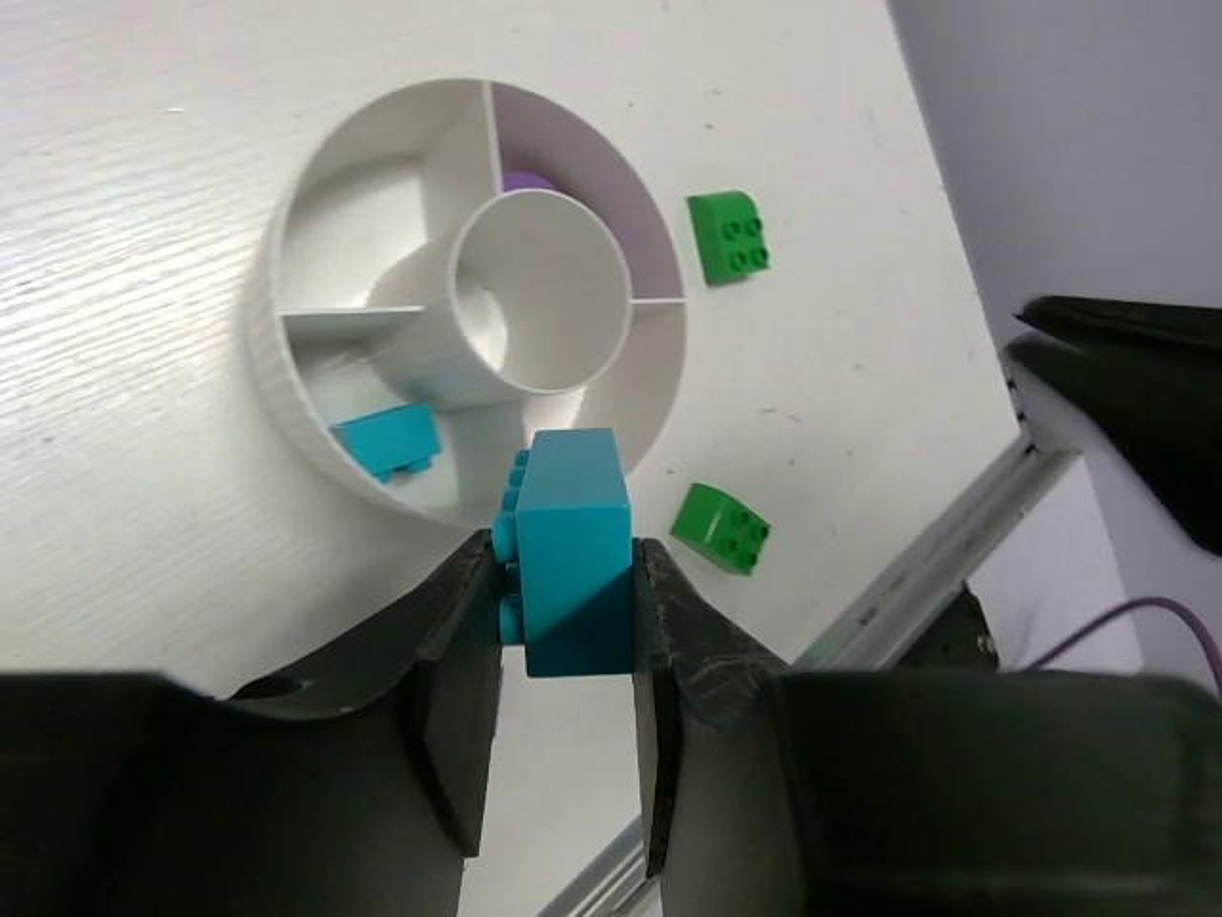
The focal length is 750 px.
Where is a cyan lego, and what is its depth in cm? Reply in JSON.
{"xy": [562, 530], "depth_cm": 12.9}
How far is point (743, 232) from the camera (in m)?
0.399
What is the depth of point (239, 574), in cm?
28.9
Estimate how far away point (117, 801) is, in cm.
3.5
